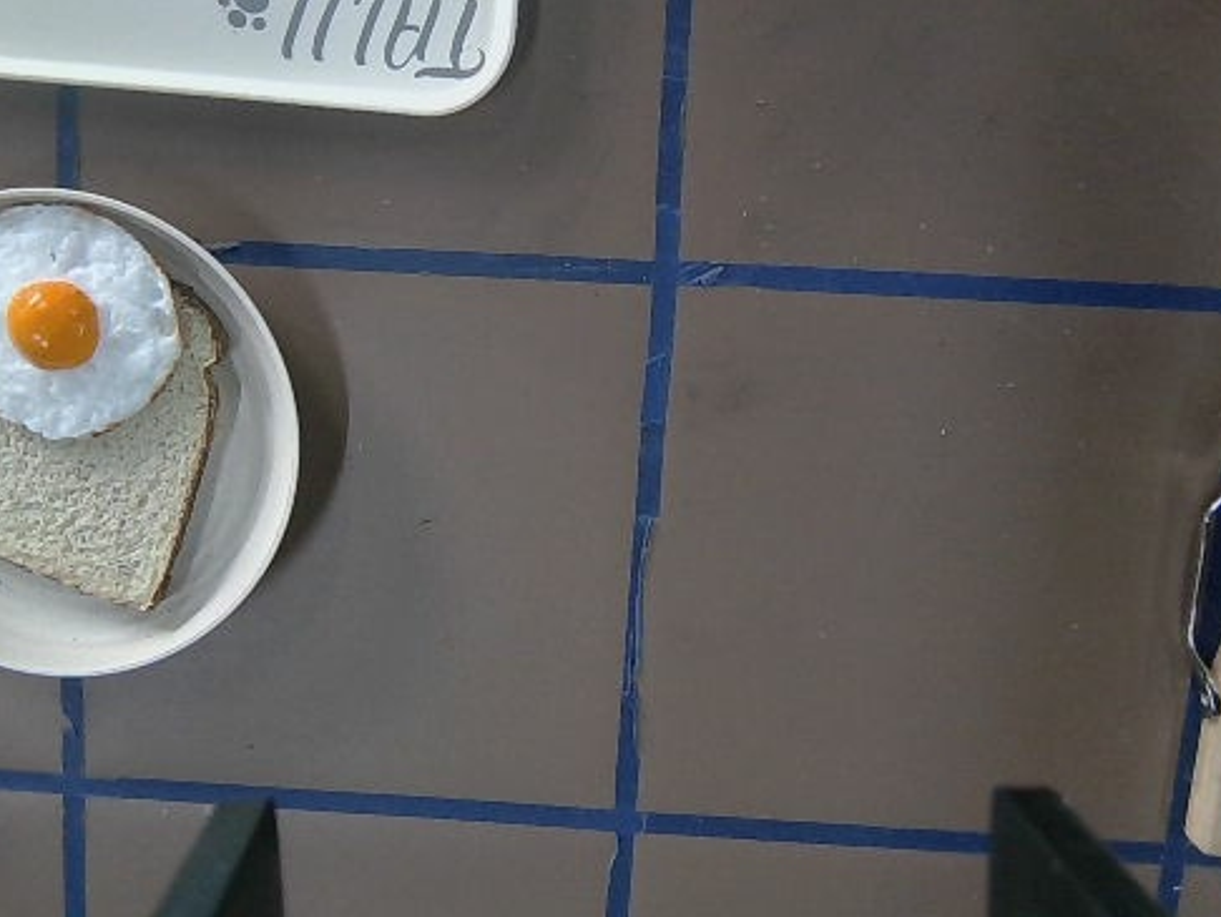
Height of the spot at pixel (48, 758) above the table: 0 centimeters
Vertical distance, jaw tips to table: 33 centimeters
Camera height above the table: 48 centimeters
